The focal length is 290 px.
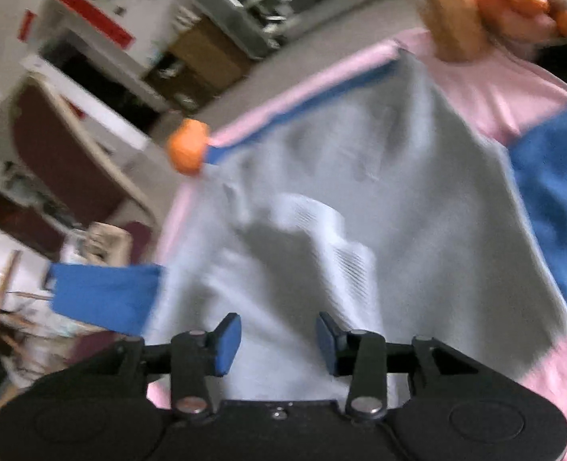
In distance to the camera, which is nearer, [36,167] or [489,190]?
[489,190]

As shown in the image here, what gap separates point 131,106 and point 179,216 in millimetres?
3966

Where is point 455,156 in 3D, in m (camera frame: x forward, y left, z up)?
(0.249, -0.167, 0.074)

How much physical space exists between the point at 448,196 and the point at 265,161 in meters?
0.29

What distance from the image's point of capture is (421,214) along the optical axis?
25.2 cm

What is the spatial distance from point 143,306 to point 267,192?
1.003 ft

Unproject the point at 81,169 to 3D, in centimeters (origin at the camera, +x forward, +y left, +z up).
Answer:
(55.6, 45.7, 14.6)

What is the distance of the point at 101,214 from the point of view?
0.66 m

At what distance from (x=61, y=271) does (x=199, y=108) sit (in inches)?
87.73

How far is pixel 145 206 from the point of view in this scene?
59.7 cm

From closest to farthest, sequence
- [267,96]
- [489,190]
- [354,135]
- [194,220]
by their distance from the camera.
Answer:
1. [489,190]
2. [354,135]
3. [194,220]
4. [267,96]

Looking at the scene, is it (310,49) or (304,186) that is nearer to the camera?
(304,186)

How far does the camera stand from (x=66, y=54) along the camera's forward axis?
2599 mm

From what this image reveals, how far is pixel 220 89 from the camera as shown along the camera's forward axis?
2.19 meters

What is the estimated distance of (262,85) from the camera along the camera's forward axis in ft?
5.82

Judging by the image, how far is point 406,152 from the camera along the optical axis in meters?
0.29

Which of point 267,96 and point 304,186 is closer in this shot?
point 304,186

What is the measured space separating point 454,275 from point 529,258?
0.213 ft

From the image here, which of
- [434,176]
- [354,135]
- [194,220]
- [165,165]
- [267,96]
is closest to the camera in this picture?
[434,176]

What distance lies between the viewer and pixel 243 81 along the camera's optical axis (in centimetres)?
206.8

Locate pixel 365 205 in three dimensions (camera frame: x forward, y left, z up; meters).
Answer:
(0.301, -0.085, 0.027)

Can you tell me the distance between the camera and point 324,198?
1.130 ft

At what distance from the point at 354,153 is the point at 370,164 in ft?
0.11
